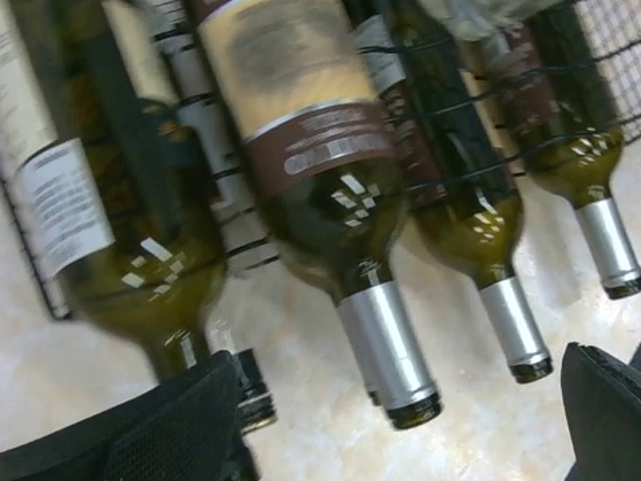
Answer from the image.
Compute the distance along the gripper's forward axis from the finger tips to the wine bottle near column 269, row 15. About 17.1 cm.
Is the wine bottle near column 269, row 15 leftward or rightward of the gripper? Left.
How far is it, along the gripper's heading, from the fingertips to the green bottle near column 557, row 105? About 25.6 cm.
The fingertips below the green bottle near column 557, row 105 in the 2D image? Yes.
